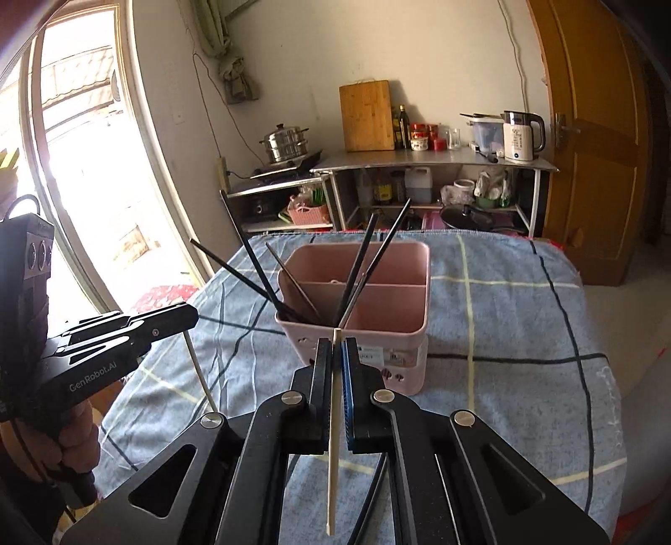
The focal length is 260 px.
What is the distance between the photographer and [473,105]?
105.1 cm

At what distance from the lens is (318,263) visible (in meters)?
0.300

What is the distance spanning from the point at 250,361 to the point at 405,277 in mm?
244

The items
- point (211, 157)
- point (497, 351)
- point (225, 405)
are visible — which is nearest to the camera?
point (497, 351)

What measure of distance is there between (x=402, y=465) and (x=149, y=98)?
1.633 m

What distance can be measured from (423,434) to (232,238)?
1734 millimetres

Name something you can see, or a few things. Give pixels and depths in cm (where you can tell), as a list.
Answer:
- cloth-covered table (503, 319): 30.5 cm
- bright window (83, 147)
- pink utensil caddy (389, 305): 24.8 cm

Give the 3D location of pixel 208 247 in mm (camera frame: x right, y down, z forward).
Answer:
(-770, -207, 1452)

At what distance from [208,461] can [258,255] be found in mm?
589

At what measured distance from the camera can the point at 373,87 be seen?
45.89 inches

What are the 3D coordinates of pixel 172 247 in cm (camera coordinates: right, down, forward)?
(-108.9, -23.1, 149.8)

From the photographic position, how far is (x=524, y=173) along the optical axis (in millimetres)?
1061

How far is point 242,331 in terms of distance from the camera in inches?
15.97

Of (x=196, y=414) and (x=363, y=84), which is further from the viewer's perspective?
(x=363, y=84)

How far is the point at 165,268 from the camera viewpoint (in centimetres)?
252.6

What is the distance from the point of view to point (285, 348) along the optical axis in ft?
1.177

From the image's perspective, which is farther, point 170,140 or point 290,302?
point 170,140

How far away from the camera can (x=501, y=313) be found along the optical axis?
1.025ft
